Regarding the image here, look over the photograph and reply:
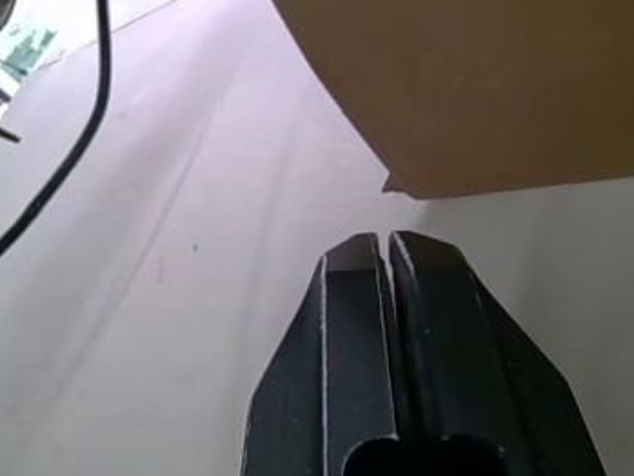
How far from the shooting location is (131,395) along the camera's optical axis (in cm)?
28.7

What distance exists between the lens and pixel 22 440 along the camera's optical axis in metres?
0.326

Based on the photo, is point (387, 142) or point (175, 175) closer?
point (387, 142)

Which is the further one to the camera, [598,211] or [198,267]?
[198,267]

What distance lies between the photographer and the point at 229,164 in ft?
1.085

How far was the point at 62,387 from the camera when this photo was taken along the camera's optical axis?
0.326 metres

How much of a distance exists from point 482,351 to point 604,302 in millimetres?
115

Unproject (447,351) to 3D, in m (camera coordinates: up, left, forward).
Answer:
(-0.011, -0.012, 0.069)

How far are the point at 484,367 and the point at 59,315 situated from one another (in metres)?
0.335

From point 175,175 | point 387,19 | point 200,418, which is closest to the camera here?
point 387,19

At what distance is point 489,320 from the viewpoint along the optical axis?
0.241ft

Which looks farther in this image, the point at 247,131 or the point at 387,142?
the point at 247,131

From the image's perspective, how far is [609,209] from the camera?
182 millimetres

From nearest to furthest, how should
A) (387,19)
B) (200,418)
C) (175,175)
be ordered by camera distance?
1. (387,19)
2. (200,418)
3. (175,175)

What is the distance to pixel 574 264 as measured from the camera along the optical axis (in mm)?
182

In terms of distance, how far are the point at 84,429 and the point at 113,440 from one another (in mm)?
25

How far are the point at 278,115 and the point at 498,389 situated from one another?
26.8 centimetres

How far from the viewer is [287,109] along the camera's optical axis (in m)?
0.320

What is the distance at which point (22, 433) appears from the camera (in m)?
0.330

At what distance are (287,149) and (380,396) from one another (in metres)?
0.244

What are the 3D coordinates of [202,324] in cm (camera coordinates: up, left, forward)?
(-3.3, 4.4, 27.9)

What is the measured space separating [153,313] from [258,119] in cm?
10.1

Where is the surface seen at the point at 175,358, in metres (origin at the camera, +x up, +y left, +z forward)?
(-0.046, 0.054, 0.279)
